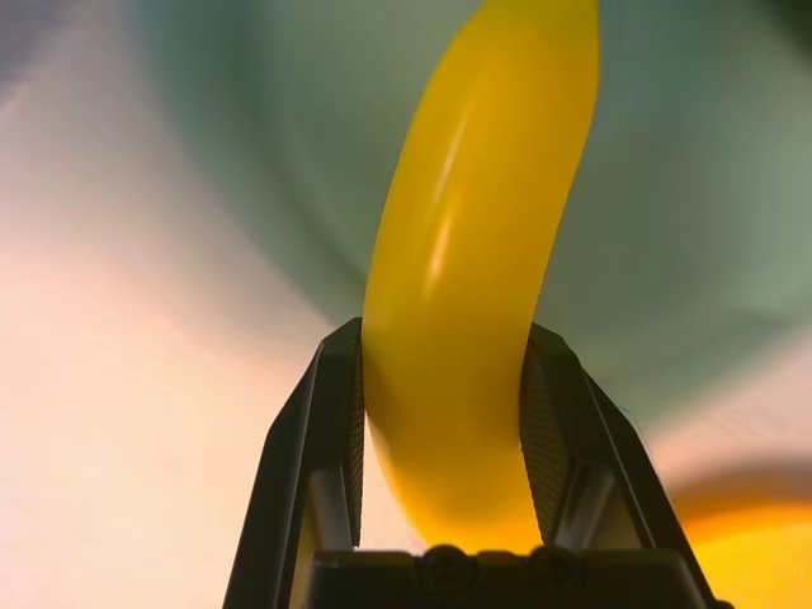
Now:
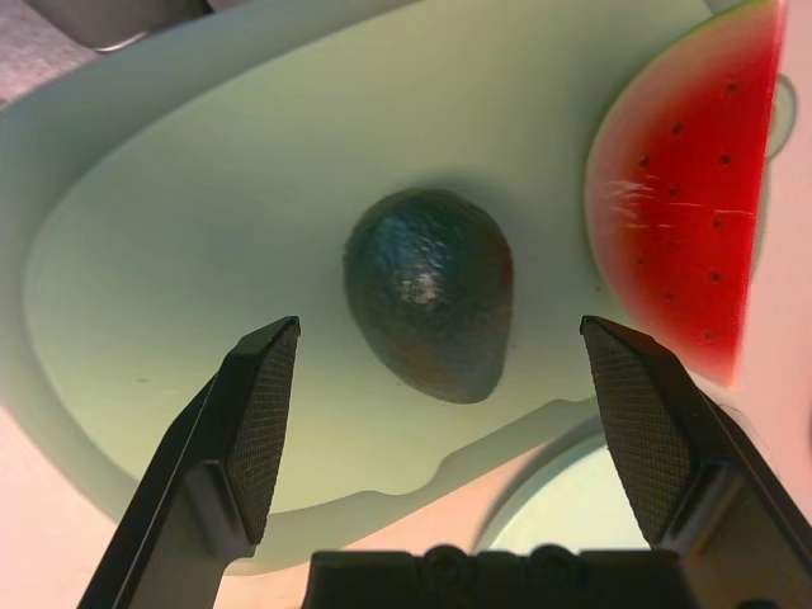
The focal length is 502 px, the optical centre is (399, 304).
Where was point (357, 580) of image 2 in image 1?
on the gripper
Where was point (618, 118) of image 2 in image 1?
out of view
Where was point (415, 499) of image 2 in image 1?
out of view
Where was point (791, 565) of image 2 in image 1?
on the gripper
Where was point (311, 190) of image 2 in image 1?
out of view
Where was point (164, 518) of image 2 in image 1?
on the gripper
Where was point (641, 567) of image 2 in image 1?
on the gripper
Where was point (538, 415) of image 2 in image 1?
out of view
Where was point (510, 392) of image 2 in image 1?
out of view
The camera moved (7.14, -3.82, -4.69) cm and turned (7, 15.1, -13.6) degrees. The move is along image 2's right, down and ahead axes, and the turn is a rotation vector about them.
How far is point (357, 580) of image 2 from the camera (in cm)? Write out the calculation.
In image 1: it moves with the camera, so can't triangulate
Depth: about 6.1 cm
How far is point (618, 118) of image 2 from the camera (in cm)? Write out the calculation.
In image 1: out of view, so can't triangulate
Depth: about 18.1 cm
